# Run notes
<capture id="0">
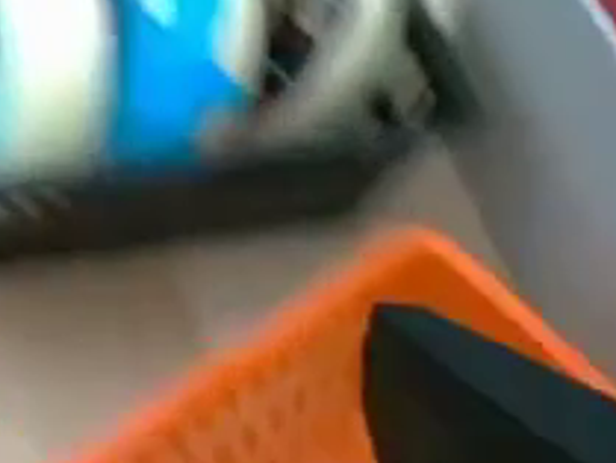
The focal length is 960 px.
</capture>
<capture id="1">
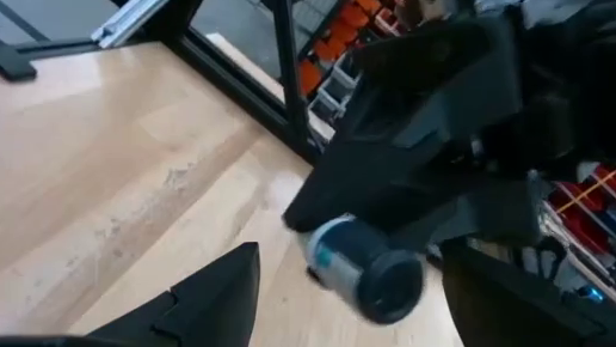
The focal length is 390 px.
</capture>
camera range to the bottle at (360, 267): 8.3 cm
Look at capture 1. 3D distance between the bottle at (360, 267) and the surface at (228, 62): 50.7 cm
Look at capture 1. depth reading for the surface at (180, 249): 27.9 cm
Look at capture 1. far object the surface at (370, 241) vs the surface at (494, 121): the surface at (494, 121)
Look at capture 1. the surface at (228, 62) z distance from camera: 54.4 cm
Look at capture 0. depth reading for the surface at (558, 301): 24.1 cm
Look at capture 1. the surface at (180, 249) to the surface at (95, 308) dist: 7.5 cm
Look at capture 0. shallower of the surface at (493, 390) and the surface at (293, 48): the surface at (493, 390)
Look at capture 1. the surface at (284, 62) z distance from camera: 48.8 cm
